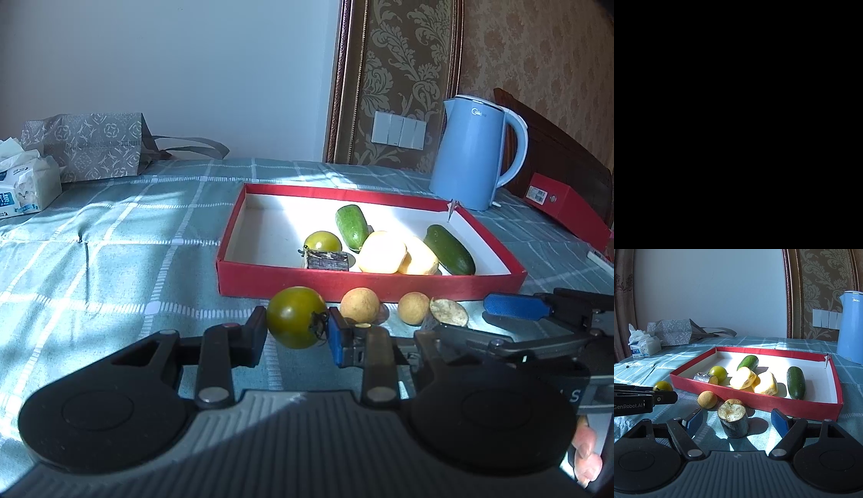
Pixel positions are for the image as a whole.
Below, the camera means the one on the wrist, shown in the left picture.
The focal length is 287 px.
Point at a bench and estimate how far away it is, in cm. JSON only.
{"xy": [115, 268], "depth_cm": 22.8}
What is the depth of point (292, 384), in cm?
15.7
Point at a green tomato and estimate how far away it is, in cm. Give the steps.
Position in the image: (295, 321)
Edges: (297, 286), (297, 349)
Size in the image = 349 − 286 = 63 px
Real size ≈ 3.2 cm
Depth = focal length × real size ÷ size in the image = 287 × 3.2 ÷ 63 = 14.6 cm
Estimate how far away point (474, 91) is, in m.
0.750
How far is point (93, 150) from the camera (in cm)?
40.4
